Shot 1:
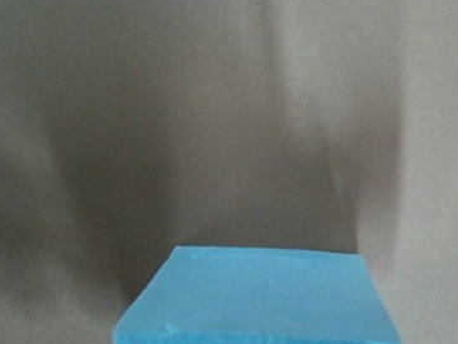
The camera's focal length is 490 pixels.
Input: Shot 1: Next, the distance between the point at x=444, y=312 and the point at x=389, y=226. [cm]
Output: 4.3
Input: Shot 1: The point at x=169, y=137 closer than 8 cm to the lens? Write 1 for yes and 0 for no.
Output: 0
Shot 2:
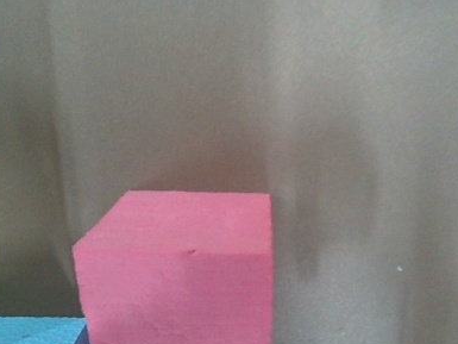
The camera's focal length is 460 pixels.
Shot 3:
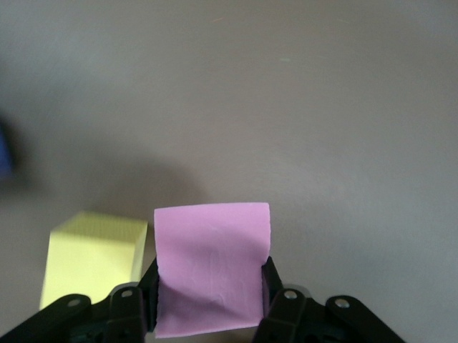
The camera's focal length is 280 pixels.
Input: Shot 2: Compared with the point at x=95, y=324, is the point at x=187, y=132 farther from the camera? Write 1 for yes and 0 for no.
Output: 1
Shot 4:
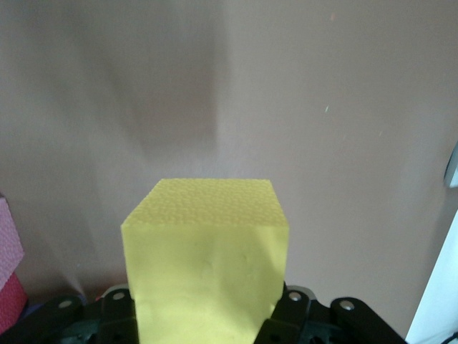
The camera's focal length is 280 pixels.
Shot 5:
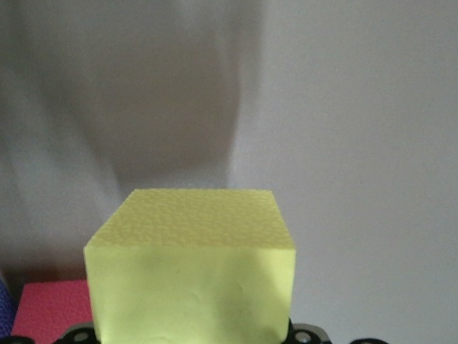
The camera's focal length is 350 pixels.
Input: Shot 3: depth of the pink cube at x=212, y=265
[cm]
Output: 13.7
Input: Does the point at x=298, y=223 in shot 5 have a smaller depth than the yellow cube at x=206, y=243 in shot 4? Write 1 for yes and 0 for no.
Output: 0
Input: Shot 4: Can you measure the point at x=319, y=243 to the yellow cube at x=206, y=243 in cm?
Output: 25.9
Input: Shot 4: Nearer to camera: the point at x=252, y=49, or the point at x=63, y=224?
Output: point at x=252, y=49
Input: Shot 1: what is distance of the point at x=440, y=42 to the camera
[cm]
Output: 13.2
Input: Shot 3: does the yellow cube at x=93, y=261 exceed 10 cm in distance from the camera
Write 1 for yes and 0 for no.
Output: 1
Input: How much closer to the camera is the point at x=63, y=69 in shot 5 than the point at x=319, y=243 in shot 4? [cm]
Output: 17.9
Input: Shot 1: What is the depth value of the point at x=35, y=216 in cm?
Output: 14.9
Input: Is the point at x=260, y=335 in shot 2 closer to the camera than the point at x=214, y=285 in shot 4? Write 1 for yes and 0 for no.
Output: 0
